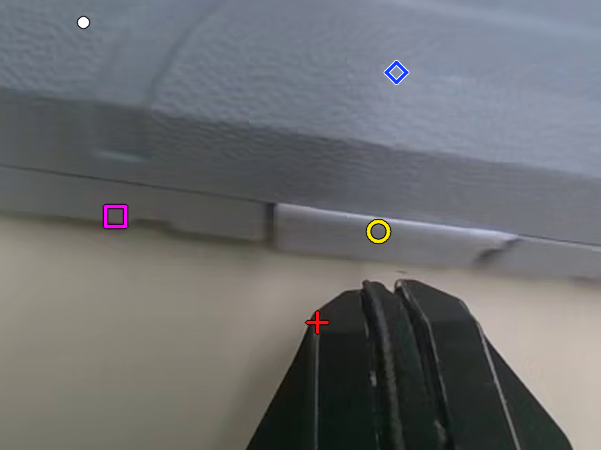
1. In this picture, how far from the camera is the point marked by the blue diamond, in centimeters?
The range from the camera to the point marked by the blue diamond is 8.2 cm.
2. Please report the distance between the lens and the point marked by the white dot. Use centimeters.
Along the camera's viewing axis, the point marked by the white dot is 7.8 cm out.
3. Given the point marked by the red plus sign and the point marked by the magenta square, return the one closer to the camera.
Of the point marked by the red plus sign and the point marked by the magenta square, the camera is closer to the point marked by the red plus sign.
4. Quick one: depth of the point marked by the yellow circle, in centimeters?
The image puts the point marked by the yellow circle at a depth of 9.7 cm.
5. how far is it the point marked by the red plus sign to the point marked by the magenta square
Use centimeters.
Measured in 3D, the distance from the point marked by the red plus sign to the point marked by the magenta square is 4.3 cm.
